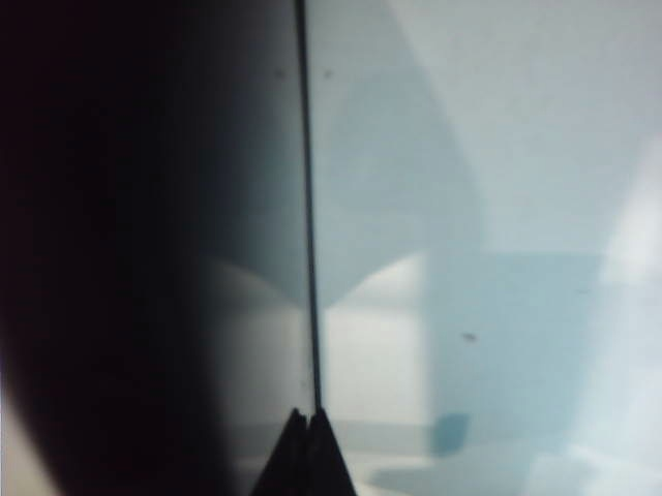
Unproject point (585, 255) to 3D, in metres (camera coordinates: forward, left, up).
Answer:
(0.103, -0.054, -0.002)

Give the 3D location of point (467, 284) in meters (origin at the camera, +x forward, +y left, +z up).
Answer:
(0.110, -0.030, -0.009)

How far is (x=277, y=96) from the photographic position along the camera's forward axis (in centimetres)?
9.6

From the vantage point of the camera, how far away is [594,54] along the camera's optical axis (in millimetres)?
83

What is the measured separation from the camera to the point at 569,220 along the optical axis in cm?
9.9

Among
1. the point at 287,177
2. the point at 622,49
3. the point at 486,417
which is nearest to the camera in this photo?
the point at 622,49

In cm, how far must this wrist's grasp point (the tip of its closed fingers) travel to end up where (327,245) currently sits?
4.1

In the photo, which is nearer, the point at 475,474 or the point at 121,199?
the point at 121,199

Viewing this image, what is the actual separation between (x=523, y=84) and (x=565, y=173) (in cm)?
2.1

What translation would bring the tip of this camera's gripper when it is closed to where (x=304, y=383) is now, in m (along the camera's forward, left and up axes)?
(0.038, 0.000, -0.002)

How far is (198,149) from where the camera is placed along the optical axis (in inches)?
4.09

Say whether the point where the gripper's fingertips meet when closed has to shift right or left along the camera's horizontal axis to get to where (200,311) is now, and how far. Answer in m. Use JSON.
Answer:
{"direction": "left", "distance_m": 0.027}

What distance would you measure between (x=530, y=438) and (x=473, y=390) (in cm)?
2.4

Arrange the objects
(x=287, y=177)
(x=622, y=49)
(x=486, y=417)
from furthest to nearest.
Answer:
(x=486, y=417), (x=287, y=177), (x=622, y=49)

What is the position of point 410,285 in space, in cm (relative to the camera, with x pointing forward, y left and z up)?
(11.2, -1.7, -0.9)

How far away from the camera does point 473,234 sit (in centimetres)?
10.4

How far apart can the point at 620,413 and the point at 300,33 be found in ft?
0.401

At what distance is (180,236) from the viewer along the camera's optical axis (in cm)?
11.4

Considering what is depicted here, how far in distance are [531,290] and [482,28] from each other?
0.058 m

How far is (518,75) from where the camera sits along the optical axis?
86mm

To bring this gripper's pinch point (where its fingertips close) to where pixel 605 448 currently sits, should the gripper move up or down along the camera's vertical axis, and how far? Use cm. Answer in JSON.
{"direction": "down", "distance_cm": 1.9}

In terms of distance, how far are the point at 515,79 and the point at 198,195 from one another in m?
0.071

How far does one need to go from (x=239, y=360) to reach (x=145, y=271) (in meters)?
0.035

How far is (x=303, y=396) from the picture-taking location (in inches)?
5.34

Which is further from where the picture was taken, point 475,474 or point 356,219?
point 475,474

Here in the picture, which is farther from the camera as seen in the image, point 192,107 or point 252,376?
point 252,376

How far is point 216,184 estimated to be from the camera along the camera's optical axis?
0.107 m
